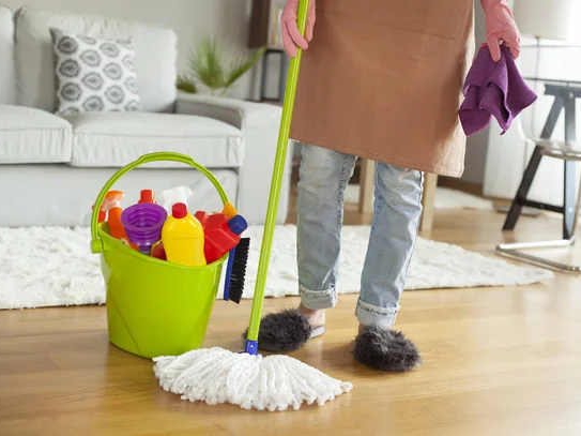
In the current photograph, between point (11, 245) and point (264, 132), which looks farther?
point (264, 132)

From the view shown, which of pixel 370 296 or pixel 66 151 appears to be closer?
pixel 370 296

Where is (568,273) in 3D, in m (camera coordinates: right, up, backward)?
(0.94, -0.19, -3.02)

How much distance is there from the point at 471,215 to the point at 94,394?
293cm

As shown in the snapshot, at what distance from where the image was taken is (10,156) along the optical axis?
2.92m

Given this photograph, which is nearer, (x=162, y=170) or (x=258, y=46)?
(x=162, y=170)

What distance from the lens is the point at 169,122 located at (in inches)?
126

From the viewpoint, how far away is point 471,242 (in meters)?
3.47

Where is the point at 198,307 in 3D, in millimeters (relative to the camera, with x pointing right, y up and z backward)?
(-176, -172, -1722)

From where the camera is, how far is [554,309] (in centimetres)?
249

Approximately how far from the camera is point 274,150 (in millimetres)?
3375

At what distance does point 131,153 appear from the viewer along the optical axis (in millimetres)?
3109

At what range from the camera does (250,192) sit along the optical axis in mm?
3360

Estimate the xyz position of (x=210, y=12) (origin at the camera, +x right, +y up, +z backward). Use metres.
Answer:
(-0.44, 1.12, -4.91)

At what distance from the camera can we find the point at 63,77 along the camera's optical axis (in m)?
3.39

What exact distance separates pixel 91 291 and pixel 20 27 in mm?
1658

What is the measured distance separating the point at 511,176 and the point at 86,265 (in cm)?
293

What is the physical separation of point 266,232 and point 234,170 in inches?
67.0

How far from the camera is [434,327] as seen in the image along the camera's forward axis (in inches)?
86.2

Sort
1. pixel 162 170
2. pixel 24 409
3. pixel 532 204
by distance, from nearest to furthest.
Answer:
1. pixel 24 409
2. pixel 162 170
3. pixel 532 204

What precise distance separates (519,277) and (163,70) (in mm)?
1728

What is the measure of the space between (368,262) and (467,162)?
344 cm

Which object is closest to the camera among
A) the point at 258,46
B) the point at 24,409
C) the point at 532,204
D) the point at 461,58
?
the point at 24,409
